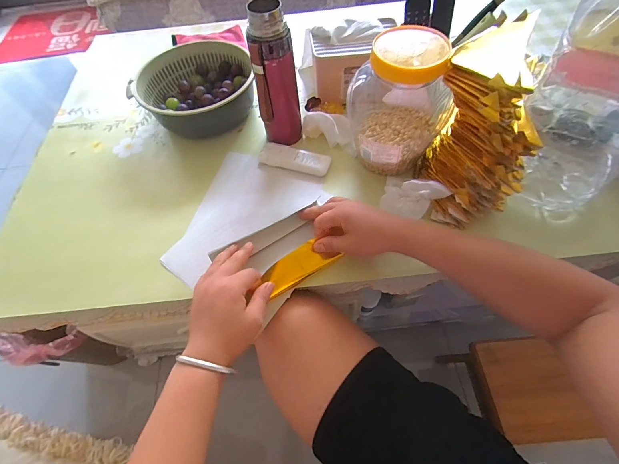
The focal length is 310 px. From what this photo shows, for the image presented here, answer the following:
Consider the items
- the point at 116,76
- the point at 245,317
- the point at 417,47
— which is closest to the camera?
the point at 245,317

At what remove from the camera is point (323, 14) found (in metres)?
0.661

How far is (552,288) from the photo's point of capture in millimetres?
303

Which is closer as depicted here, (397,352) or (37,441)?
(37,441)

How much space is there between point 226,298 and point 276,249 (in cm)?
13.6

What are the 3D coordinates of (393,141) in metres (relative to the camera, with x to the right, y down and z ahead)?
(0.134, -0.145, 0.491)

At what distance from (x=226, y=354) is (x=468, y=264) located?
279 mm

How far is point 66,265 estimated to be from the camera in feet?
1.530

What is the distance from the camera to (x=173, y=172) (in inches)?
22.09

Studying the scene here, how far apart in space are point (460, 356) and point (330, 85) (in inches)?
26.87

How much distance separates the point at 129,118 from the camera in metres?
0.643

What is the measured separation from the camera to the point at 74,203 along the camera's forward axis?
20.38 inches

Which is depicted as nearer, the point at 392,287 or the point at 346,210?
the point at 346,210

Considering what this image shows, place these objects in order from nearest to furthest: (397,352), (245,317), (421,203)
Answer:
(245,317), (421,203), (397,352)

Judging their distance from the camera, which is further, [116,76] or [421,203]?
[116,76]

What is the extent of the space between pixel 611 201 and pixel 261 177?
0.555 meters

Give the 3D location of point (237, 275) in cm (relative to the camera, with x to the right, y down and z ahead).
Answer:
(-8.4, 5.1, 35.6)

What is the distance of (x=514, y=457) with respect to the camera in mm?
407

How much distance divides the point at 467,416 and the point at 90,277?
0.582 m

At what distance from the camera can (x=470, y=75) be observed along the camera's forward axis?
35.7cm

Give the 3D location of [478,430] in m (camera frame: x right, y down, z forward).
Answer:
(0.230, 0.271, 0.418)

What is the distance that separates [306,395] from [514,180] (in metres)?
0.378

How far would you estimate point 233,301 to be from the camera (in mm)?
336
